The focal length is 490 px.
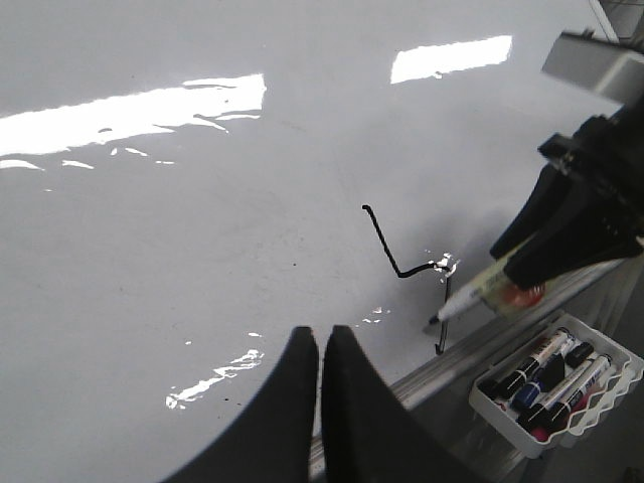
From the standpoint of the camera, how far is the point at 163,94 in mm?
293

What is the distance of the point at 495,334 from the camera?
37.2 cm

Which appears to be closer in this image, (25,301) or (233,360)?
(25,301)

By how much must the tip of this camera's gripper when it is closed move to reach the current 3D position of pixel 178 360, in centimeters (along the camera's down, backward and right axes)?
(3.8, -13.9, -7.3)

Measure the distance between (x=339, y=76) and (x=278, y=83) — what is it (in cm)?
5.2

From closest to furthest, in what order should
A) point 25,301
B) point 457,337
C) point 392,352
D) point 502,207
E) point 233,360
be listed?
1. point 25,301
2. point 233,360
3. point 392,352
4. point 457,337
5. point 502,207

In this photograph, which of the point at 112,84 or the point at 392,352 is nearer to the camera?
the point at 112,84

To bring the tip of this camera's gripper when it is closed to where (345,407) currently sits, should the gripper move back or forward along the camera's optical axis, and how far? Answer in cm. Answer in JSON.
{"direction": "back", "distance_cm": 3.8}

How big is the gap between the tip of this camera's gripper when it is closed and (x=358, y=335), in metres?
0.20

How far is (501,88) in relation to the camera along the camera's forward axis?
45.6 cm

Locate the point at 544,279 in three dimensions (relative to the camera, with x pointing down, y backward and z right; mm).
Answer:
(35, -306, 136)

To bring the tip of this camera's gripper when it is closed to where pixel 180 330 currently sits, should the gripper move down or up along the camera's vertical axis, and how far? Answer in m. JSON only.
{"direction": "down", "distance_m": 0.024}

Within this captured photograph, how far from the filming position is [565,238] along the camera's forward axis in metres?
0.30

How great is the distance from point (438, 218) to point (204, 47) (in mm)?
201

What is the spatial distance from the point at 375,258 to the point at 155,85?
0.17m

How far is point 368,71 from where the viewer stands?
1.248 feet

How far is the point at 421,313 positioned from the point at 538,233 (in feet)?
0.30

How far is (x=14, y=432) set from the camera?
0.22 m

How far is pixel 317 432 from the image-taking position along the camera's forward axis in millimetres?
98

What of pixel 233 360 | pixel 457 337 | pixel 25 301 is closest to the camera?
pixel 25 301

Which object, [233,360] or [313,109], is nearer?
[233,360]

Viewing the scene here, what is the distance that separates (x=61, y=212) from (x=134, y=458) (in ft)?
0.41

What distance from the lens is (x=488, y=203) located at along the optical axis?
1.321 feet

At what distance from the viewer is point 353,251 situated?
1.067 feet

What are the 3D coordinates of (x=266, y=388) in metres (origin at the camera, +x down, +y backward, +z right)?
(0.028, -0.084, -0.010)

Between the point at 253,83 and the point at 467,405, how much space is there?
1.381 ft

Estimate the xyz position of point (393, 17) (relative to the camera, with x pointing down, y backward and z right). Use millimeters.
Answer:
(-168, -413, 59)
